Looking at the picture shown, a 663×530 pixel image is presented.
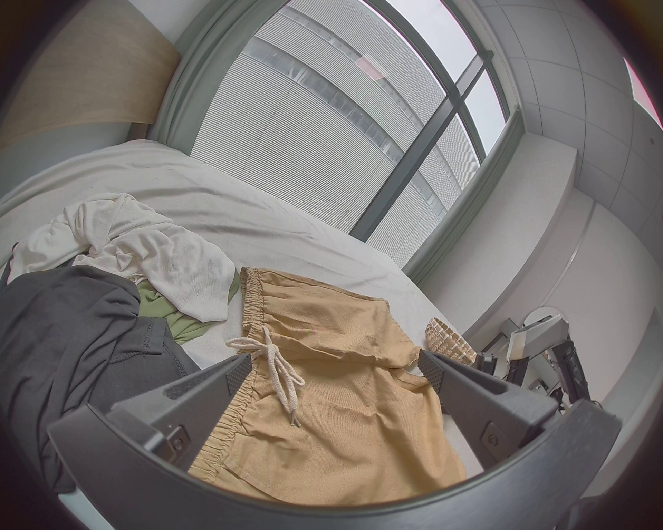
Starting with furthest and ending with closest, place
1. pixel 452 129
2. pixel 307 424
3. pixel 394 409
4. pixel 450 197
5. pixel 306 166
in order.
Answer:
pixel 450 197
pixel 452 129
pixel 306 166
pixel 394 409
pixel 307 424

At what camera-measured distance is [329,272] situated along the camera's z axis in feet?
1.797

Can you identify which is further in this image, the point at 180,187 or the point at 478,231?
the point at 478,231

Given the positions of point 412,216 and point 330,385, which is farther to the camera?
point 412,216

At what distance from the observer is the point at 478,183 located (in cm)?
139.3

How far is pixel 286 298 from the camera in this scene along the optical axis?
0.303 meters

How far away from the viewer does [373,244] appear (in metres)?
1.555

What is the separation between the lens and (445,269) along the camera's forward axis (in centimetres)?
182.7

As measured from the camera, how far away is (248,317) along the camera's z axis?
232mm

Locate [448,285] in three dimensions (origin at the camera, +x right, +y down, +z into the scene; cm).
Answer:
(130.3, 22.2, 177.2)

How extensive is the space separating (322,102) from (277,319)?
1235 mm

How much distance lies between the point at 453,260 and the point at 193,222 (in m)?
2.219

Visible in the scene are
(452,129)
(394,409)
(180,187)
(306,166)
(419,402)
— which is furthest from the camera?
(452,129)

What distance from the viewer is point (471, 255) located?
1647 mm

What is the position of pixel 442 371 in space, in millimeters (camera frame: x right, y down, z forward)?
(51, 49, 67)

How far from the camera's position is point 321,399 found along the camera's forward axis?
0.667 feet

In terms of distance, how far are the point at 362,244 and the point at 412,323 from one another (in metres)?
0.819

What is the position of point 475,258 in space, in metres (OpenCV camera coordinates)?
(1.553, -0.079, 1.609)

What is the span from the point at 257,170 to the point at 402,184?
3.448 ft

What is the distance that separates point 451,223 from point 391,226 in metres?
0.675

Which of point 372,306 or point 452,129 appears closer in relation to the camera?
point 372,306

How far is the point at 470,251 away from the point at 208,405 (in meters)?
2.261

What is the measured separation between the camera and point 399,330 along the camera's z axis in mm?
506
